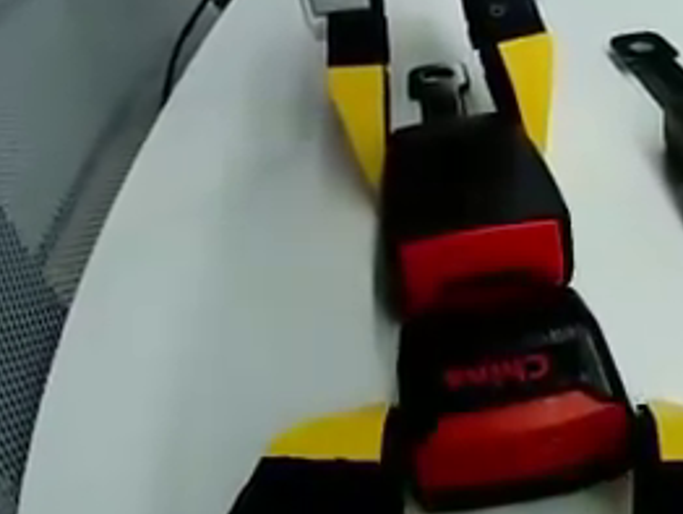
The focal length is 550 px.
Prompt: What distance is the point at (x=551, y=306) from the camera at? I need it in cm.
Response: about 12.4cm

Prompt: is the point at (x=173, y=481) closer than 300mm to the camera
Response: yep

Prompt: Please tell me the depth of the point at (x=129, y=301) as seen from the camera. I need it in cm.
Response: about 21.5cm

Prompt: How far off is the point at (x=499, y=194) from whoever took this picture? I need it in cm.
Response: about 15.0cm

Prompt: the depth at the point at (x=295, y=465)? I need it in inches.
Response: about 3.8in

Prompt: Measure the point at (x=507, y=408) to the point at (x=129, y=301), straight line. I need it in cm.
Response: about 16.1cm

